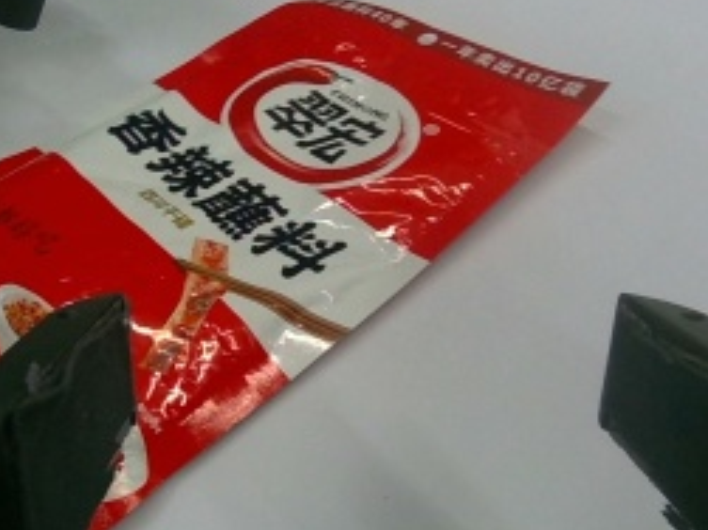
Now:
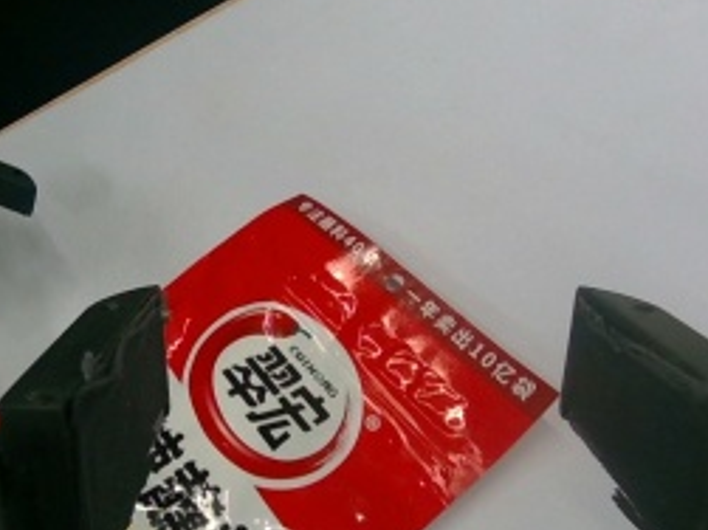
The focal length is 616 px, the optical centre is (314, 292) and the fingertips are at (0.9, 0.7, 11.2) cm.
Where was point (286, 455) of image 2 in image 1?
[344, 164]
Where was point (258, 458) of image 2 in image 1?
[314, 171]
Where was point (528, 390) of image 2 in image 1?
[577, 89]
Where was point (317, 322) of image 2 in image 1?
[356, 70]
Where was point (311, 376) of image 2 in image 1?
[358, 109]
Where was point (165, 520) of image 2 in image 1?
[226, 218]
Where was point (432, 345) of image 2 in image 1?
[475, 74]
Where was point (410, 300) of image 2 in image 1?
[446, 48]
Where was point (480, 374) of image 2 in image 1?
[528, 87]
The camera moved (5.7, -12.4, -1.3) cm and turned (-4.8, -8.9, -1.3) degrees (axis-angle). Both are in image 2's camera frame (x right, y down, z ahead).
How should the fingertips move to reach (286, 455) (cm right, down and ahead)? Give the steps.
Same point in image 1: (344, 164)
Lens distortion: small
Without the rotation = (344, 164) rotated by (4.8, 8.9, 1.3) degrees = (447, 108)
Parallax in y = 108 - 455 = -347 px
Pixels from centre = 108 - 292 = -184 px
Depth = (focal length * move down - pixels from centre * move ahead) / parallax = (616 * (-12.4) - (-184) * (-1.3)) / (-347) = (-7638.4 - 239.2) / (-347) = -7877.6 / (-347) = 22.7 cm
Right of the camera = (x - centre x) * depth / focal length = (286 - 314) * 22.7 / 616 = -1.0 cm
Down from the camera = (y - centre y) * depth / focal length = (455 - 292) * 22.7 / 616 = 6.0 cm
From the fingertips = (right, down, depth) - fingertips = (-1.0, 6.0, 22.7) - (0.9, 0.7, 11.2) = (-1.9, 5.3, 11.5) cm
Between the fingers? no
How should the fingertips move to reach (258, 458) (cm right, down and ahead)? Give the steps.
Same point in image 1: (314, 171)
Lens distortion: small
Without the rotation = (314, 171) rotated by (4.8, 8.9, 1.3) degrees = (415, 116)
Parallax in y = 116 - 458 = -342 px
Pixels from centre = 116 - 292 = -176 px
Depth = (focal length * move down - pixels from centre * move ahead) / parallax = (616 * (-12.4) - (-176) * (-1.3)) / (-342) = (-7638.4 - 228.8) / (-342) = -7867.2 / (-342) = 23.0 cm
Right of the camera = (x - centre x) * depth / focal length = (258 - 314) * 23.0 / 616 = -2.1 cm
Down from the camera = (y - centre y) * depth / focal length = (458 - 292) * 23.0 / 616 = 6.2 cm
From the fingertips = (right, down, depth) - fingertips = (-2.1, 6.2, 23.0) - (0.9, 0.7, 11.2) = (-3.0, 5.5, 11.8) cm
Between the fingers? no
